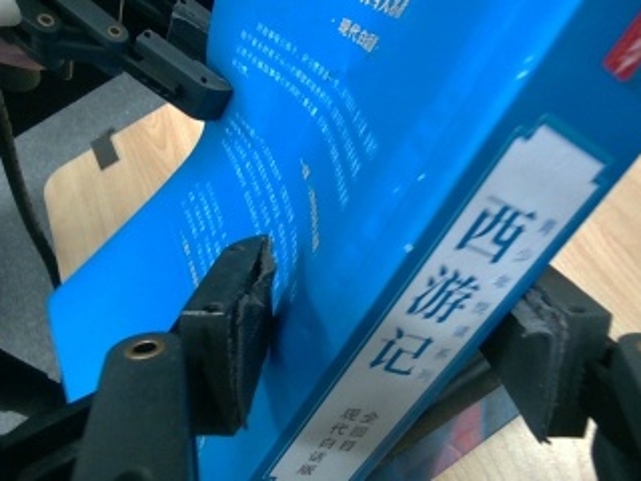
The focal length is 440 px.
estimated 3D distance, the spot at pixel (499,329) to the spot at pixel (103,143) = 46 cm.
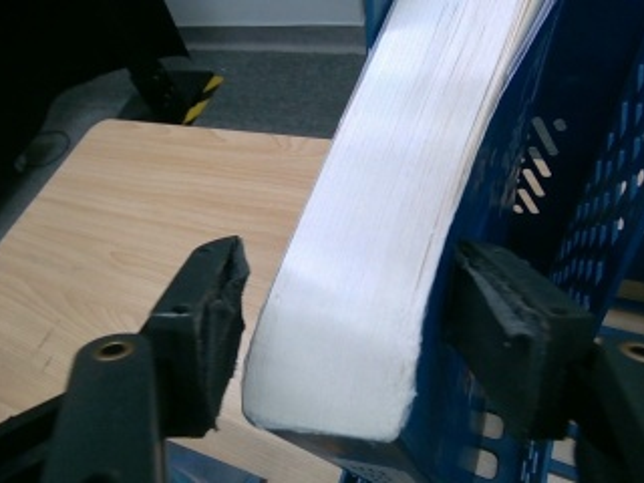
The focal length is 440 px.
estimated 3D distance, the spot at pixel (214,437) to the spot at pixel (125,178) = 32 cm.
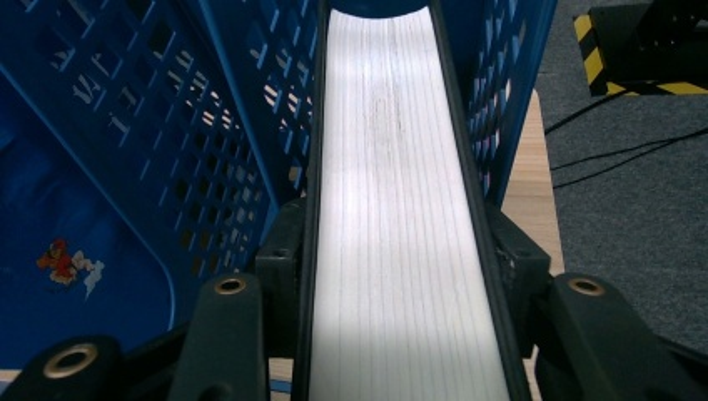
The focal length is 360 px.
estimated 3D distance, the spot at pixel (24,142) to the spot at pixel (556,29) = 138 cm.
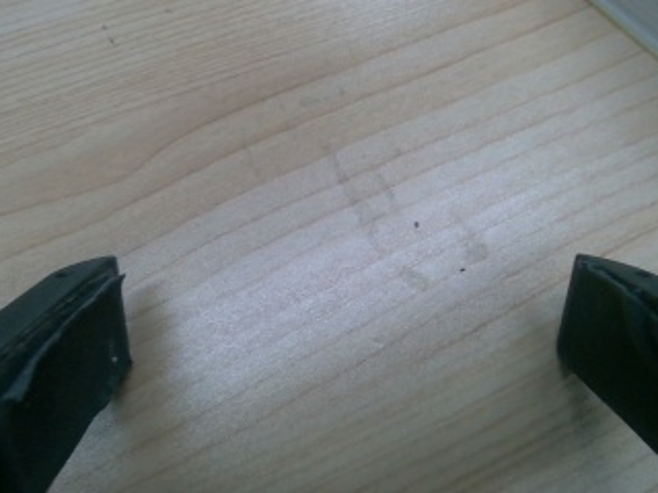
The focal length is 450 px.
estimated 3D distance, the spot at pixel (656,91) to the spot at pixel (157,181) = 14 cm.
